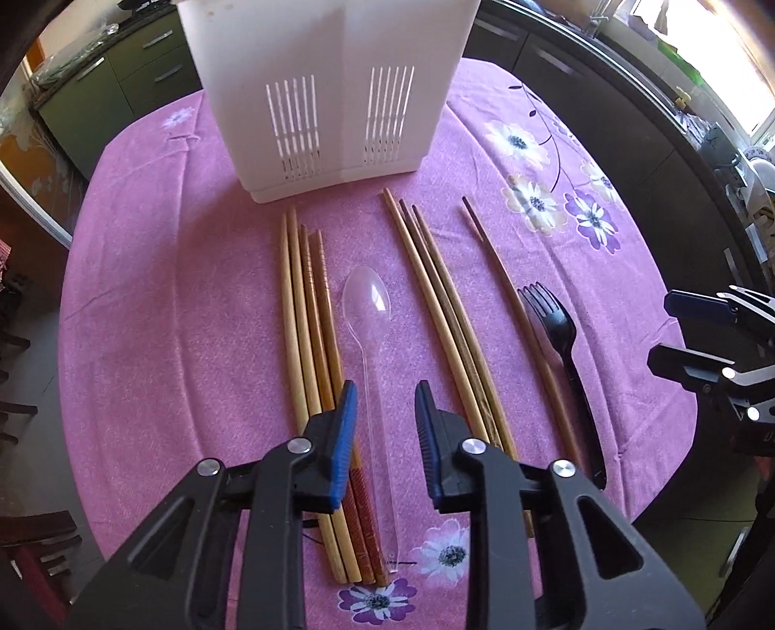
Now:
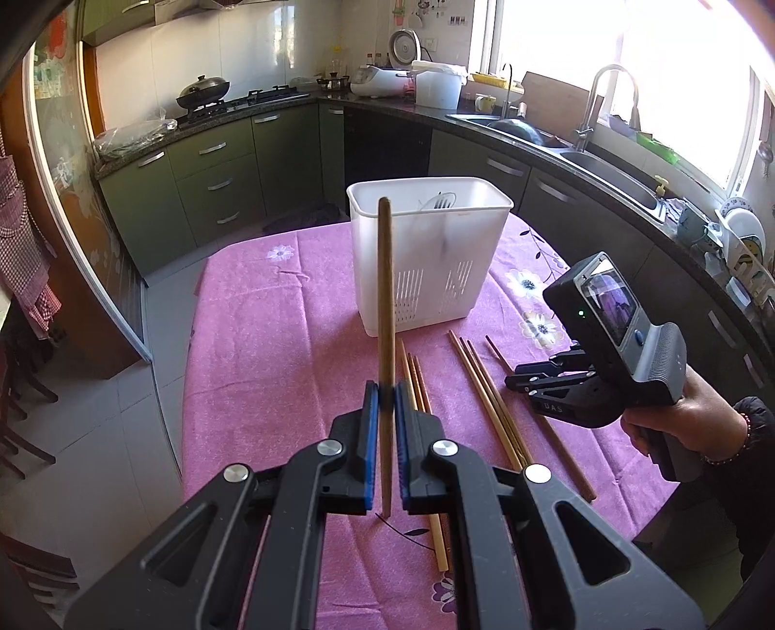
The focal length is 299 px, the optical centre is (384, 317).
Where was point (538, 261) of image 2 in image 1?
[533, 120]
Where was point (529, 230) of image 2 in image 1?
[522, 86]
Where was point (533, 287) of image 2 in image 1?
[525, 147]
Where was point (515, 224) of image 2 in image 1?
[502, 76]
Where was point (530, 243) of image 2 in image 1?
[522, 98]
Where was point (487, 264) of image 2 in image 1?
[442, 84]
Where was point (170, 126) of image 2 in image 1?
[110, 31]
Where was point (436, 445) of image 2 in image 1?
on the gripper
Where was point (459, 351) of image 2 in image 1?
[397, 221]
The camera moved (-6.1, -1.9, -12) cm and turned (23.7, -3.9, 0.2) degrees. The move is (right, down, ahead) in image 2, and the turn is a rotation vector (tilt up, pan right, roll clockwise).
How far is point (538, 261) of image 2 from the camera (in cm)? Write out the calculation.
Match in image 1: (533, 120)
Lens distortion: too large to triangulate
Depth by eye ≈ 44.6 cm
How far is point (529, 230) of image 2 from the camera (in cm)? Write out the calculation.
Match in image 1: (522, 86)
Lens distortion: too large to triangulate
Depth by eye ≈ 50.9 cm
